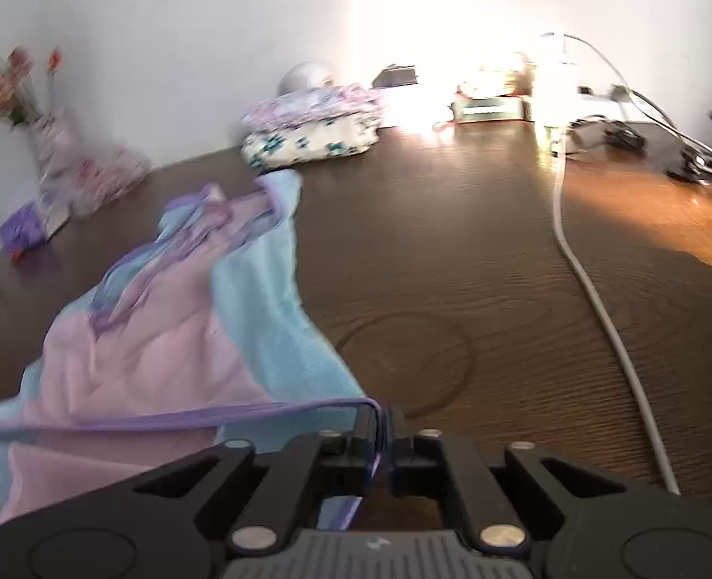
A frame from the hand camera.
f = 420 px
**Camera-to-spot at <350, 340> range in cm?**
About 24.2 centimeters

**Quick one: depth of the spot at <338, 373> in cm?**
About 17.7 centimeters

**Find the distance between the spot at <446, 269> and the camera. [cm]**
About 28.0 centimeters

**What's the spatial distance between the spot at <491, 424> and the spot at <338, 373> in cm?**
About 7.1 centimeters

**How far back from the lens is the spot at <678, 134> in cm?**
About 43.9 centimeters

